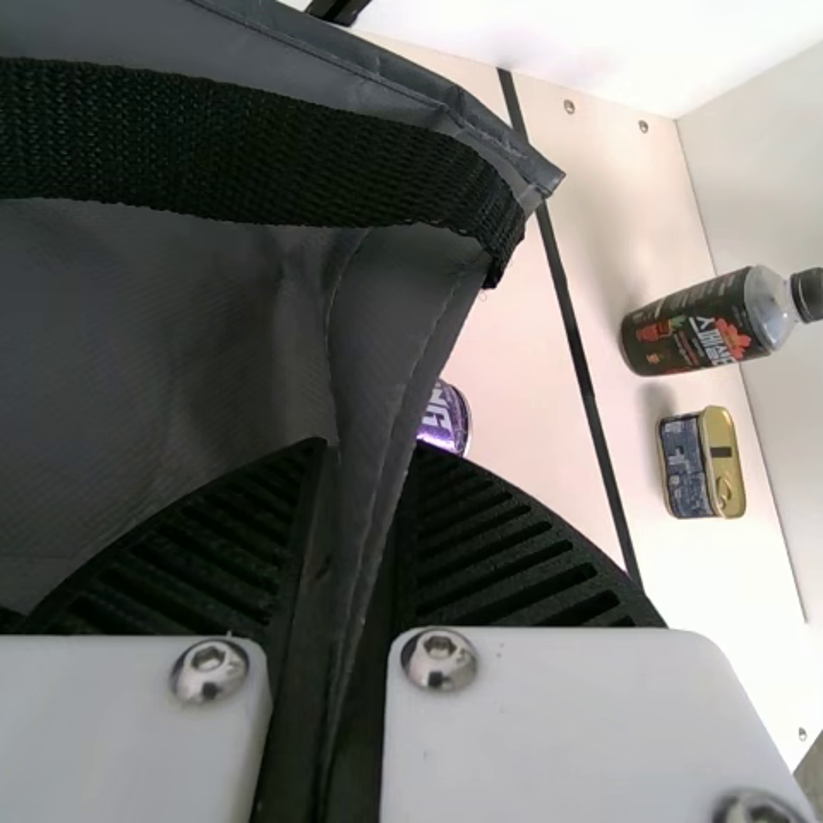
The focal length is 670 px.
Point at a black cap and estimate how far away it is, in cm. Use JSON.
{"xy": [811, 287], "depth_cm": 49.7}
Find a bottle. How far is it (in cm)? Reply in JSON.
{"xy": [736, 318], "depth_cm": 50.5}
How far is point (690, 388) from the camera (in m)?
0.663
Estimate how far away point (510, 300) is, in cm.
51.2
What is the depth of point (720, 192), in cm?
74.0
